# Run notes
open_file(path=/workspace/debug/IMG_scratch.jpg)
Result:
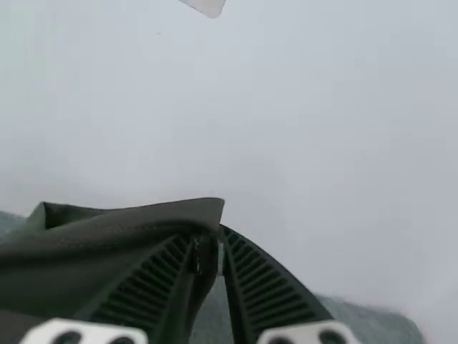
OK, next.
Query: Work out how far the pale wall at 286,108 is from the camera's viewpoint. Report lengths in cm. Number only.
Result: 37.8
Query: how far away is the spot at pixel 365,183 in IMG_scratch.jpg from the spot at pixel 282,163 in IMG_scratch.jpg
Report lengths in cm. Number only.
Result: 11.8
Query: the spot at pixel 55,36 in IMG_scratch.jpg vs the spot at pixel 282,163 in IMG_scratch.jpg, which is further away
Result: spot at pixel 282,163 in IMG_scratch.jpg
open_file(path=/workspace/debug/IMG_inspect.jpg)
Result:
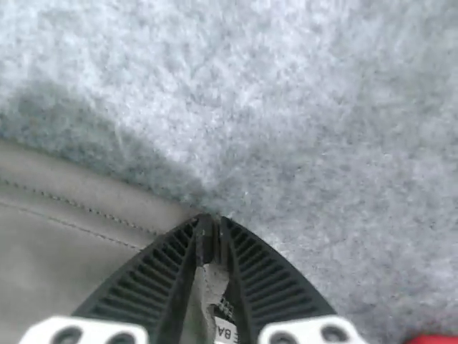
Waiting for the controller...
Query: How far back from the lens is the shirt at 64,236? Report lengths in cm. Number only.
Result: 12.1
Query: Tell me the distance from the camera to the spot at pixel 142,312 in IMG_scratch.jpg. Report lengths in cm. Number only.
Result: 8.3
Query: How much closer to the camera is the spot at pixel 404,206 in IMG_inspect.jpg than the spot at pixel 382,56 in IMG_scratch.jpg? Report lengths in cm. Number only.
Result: 22.2
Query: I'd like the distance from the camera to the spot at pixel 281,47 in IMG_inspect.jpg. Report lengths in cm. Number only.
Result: 10.5
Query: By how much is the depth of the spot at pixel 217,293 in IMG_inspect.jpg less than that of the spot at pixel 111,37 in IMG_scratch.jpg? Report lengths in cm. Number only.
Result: 20.5
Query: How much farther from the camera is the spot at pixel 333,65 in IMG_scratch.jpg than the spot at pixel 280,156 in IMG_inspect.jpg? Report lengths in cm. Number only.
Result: 23.4
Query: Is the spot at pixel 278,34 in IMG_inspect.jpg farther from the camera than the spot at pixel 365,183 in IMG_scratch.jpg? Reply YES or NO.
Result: NO
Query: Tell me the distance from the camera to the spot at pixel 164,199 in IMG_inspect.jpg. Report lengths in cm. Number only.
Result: 12.0
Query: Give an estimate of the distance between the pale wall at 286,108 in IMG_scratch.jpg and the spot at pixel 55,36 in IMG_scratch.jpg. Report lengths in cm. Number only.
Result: 25.7
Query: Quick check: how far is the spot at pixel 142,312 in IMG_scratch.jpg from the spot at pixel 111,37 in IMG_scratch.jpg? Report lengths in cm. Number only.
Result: 32.3
